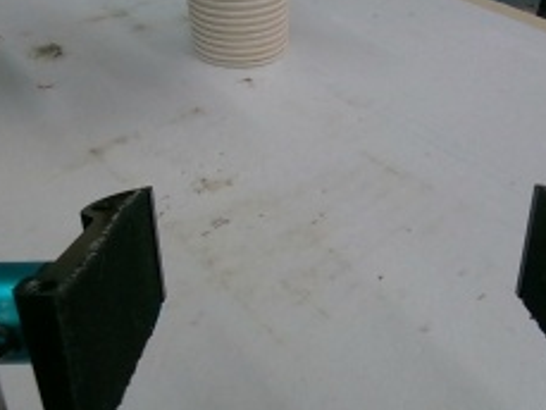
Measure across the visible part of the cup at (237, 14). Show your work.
Actual size ~ 6.8 cm
Opposite edges: (189, 14), (287, 14)
Apparent size = 287 - 189 = 98 px
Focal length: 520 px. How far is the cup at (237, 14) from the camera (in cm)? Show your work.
Distance = focal length * actual size / apparent size = 520 * 6.8 / 98 = 36.1 cm
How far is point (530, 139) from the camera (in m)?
0.31
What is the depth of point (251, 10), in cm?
34.8
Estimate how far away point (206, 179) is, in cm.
28.1
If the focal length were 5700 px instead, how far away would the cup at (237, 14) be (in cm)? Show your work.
Distance = focal length * actual size / apparent size = 5700 * 6.8 / 98 = 395.5 cm
